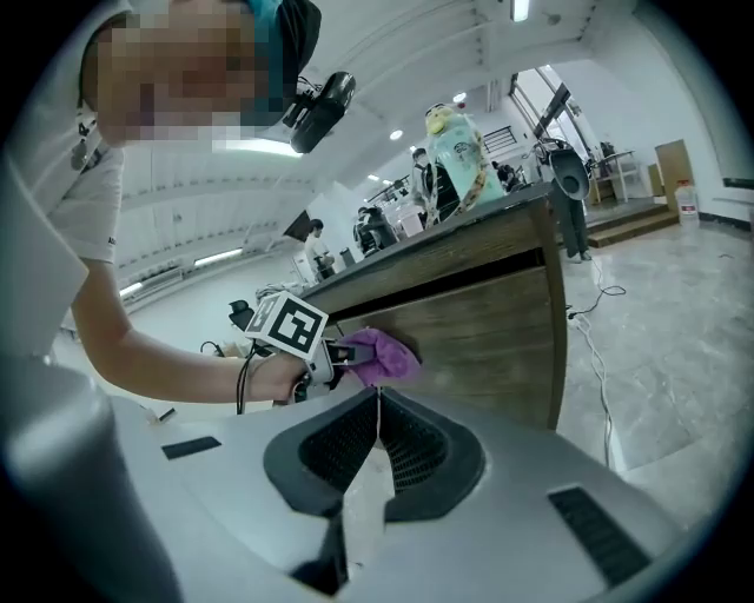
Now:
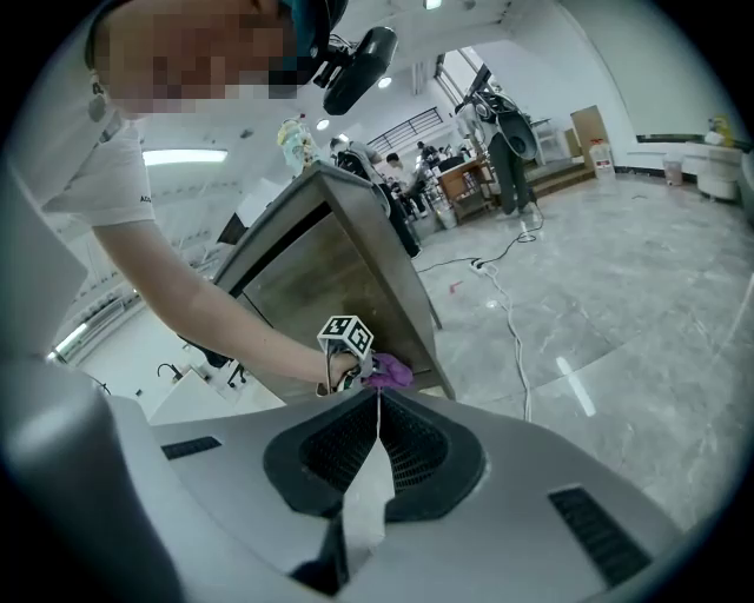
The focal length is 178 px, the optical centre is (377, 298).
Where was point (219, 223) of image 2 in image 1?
[288, 217]
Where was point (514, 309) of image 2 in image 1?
[608, 378]
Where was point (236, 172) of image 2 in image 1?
[311, 170]
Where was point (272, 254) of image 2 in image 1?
[413, 297]
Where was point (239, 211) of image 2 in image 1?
[309, 209]
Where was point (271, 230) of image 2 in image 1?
[427, 262]
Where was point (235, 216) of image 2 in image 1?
[304, 213]
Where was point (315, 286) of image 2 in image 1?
[465, 354]
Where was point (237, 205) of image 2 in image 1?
[308, 203]
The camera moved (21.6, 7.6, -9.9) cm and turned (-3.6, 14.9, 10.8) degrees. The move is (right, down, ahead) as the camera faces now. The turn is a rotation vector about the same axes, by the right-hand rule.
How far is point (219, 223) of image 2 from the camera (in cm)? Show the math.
In image 1: (288, 217)
Lens distortion: too large to triangulate
Estimated depth ≈ 312.3 cm
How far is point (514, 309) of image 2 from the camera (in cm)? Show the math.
In image 1: (608, 378)
Lens distortion: too large to triangulate
Estimated depth ≈ 69.6 cm
